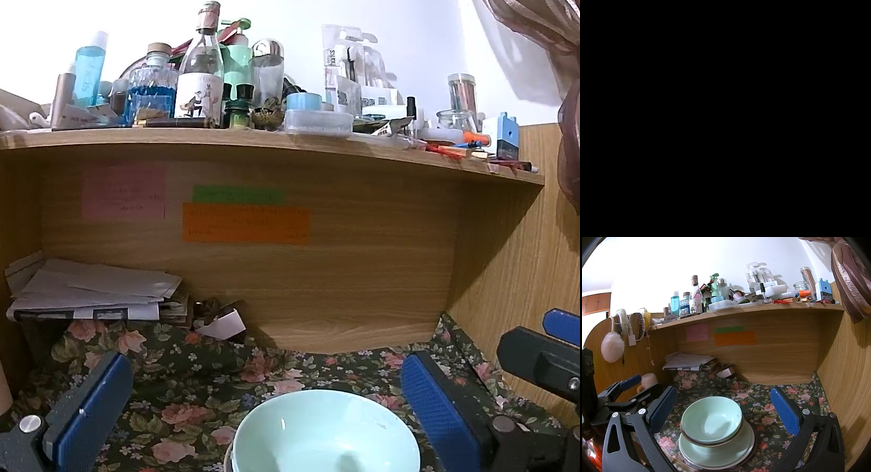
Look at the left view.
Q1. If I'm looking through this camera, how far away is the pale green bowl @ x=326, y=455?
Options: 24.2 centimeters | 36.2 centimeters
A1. 24.2 centimeters

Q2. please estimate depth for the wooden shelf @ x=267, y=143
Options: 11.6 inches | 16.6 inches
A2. 11.6 inches

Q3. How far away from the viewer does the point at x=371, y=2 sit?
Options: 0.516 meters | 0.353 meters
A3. 0.516 meters

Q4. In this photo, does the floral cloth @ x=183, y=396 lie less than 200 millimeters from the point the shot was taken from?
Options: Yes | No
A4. No

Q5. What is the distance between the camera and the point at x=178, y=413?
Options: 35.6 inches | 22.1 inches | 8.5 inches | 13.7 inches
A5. 13.7 inches

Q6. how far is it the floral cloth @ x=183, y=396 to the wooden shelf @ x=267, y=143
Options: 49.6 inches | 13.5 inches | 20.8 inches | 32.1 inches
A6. 13.5 inches

